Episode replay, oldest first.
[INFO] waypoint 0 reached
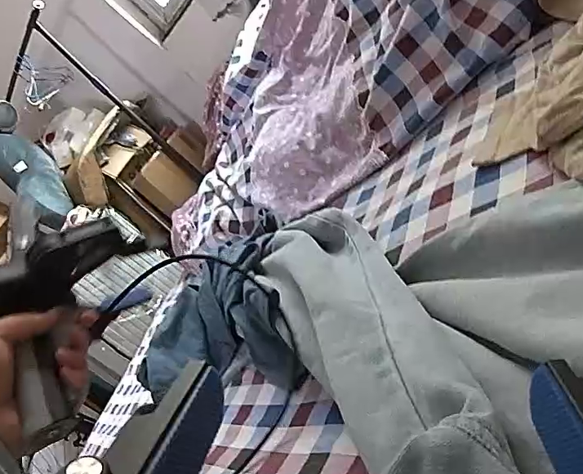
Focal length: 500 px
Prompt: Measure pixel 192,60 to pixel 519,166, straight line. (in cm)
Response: 141.5

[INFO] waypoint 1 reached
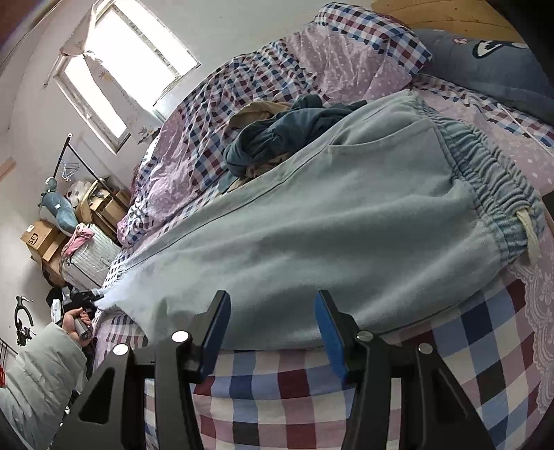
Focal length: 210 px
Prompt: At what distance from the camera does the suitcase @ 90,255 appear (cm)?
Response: 102.9

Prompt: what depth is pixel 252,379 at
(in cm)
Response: 15.6

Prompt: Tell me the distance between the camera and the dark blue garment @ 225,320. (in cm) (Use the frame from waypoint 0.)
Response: 55.0

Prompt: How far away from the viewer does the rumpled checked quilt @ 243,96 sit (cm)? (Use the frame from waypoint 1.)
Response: 66.9

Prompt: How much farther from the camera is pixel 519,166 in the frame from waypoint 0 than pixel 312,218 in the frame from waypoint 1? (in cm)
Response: 15.8

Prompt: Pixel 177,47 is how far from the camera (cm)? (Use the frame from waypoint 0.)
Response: 154.5

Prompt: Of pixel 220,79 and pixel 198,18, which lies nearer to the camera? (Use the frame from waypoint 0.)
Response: pixel 220,79

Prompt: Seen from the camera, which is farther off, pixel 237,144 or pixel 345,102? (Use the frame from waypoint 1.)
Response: pixel 345,102

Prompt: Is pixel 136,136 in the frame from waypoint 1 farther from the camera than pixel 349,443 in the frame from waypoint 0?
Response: Yes.

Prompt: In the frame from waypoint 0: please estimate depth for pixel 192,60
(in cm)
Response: 155.9

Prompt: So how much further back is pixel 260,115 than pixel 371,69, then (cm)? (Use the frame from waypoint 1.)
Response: 19.8

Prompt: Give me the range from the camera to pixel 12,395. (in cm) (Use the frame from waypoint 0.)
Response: 29.1

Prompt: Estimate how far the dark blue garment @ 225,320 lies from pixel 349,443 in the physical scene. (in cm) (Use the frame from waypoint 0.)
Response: 28.1

